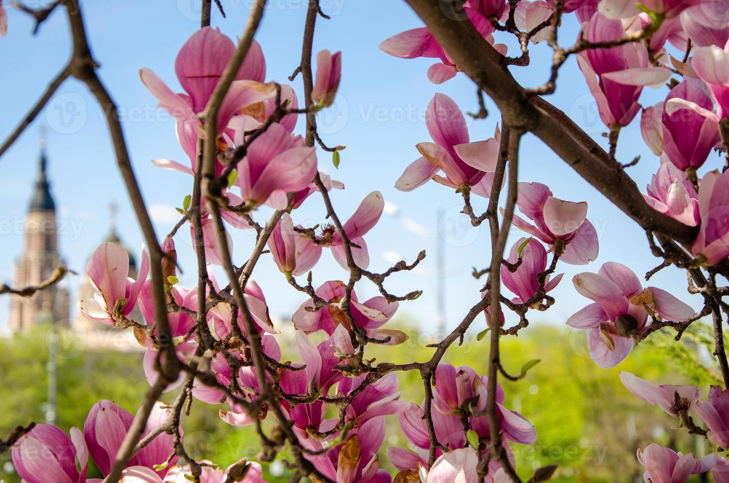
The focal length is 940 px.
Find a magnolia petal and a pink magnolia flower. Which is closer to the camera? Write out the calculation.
Magnolia petal: at (640, 76), depth ≈ 81.6 cm
Pink magnolia flower: at (451, 422), depth ≈ 97.7 cm
Depths: 81.6 < 97.7
Answer: magnolia petal
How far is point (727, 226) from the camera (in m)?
0.84
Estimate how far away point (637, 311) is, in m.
0.96
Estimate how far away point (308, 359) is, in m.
0.97
